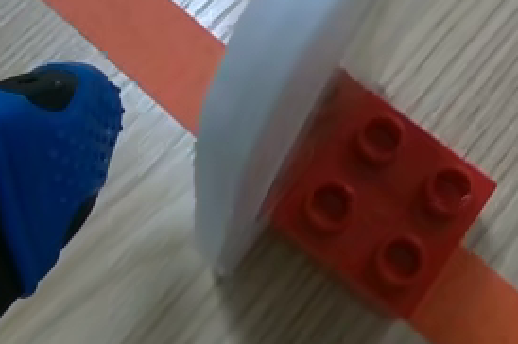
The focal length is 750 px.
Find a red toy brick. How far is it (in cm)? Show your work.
Pixel: (388, 199)
Opposite edges: (323, 267), (422, 131)
Apparent size = √((422 − 323)² + (267 − 131)²) = 168 px
Real size ≈ 3.2 cm
Depth = focal length × real size ÷ apparent size = 750 × 3.2 ÷ 168 = 14.3 cm
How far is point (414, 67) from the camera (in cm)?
17.4
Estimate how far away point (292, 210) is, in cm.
14.1
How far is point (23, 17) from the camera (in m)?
0.173
